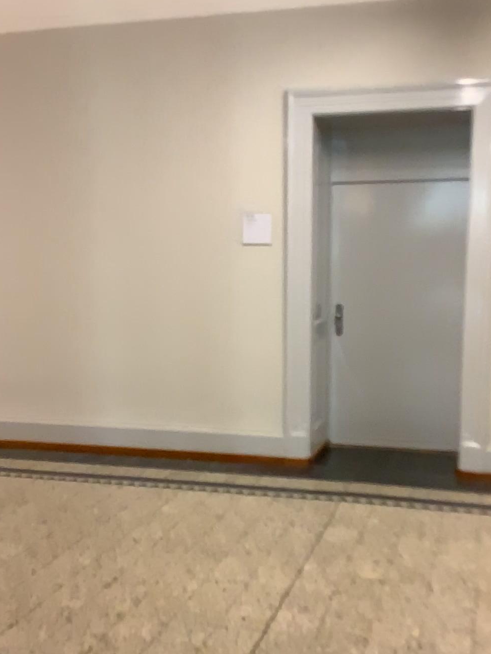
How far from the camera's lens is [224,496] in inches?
193

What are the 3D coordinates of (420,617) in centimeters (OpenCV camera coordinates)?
(72, 120, 323)

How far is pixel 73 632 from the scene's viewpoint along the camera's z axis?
10.3 ft

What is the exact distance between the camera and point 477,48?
494 cm

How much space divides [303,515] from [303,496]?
39 cm

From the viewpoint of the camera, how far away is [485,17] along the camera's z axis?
498cm

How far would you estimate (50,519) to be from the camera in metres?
4.47

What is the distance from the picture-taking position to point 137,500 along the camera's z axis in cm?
481

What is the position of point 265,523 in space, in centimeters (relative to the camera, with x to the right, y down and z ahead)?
(11, 109, 438)

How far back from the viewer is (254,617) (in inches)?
128

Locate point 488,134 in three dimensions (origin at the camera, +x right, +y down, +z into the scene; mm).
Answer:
(1493, -1180, 4869)

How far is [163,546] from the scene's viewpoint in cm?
405

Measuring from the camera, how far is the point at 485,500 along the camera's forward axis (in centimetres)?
471
